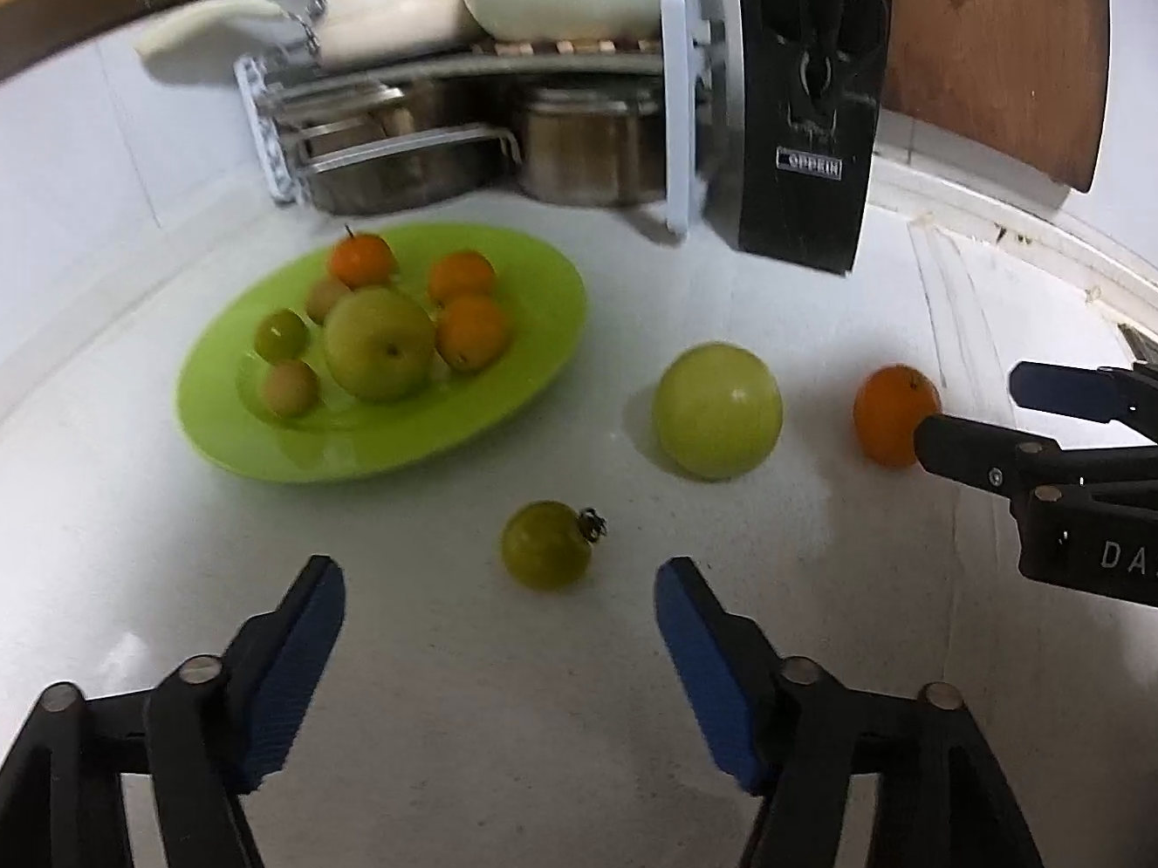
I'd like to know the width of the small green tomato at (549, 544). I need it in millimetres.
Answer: about 28 mm
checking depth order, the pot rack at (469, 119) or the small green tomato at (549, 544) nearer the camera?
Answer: the small green tomato
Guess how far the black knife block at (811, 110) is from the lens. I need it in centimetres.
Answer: about 23.6 cm
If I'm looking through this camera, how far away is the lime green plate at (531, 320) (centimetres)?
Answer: about 26.0 cm
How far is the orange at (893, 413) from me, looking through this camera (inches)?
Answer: about 6.6 in
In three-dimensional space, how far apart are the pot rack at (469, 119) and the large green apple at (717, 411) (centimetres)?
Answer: about 34.9 cm
